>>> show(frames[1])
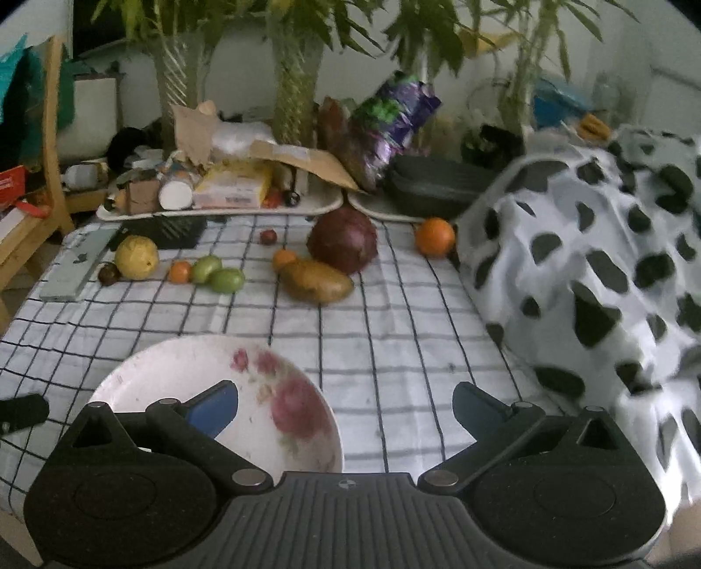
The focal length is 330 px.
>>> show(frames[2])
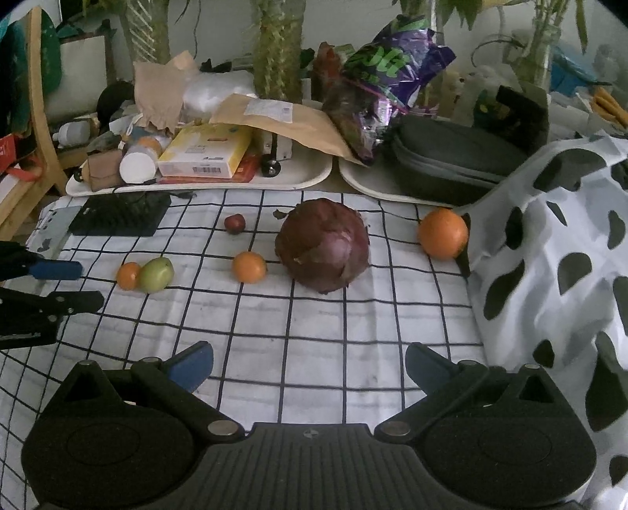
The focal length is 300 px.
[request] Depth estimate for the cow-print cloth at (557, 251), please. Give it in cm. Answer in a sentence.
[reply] I'd estimate 19.7cm.
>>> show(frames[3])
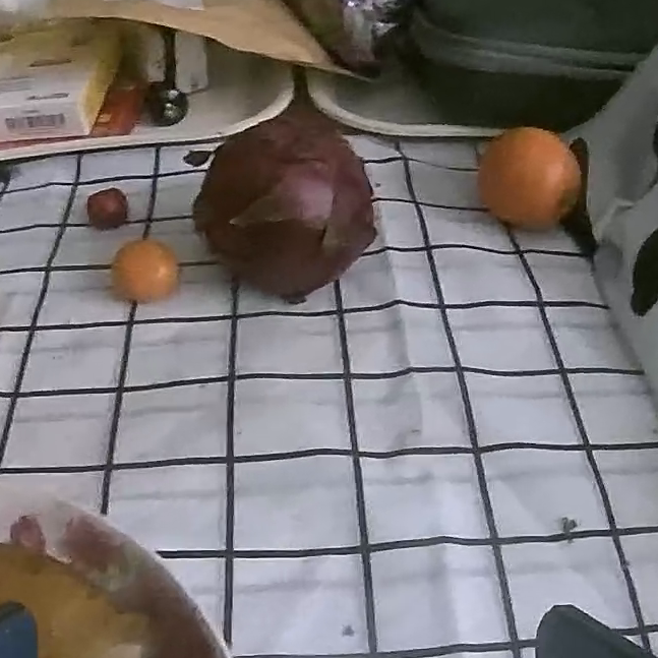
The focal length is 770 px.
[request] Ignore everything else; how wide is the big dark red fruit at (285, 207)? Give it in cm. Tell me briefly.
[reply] About 7.5cm, judging by the image.
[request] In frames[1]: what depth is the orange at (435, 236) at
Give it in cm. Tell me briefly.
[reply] Estimated at 39.4cm.
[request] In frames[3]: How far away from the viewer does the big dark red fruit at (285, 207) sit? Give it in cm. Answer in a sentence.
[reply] Its depth is about 29.1cm.
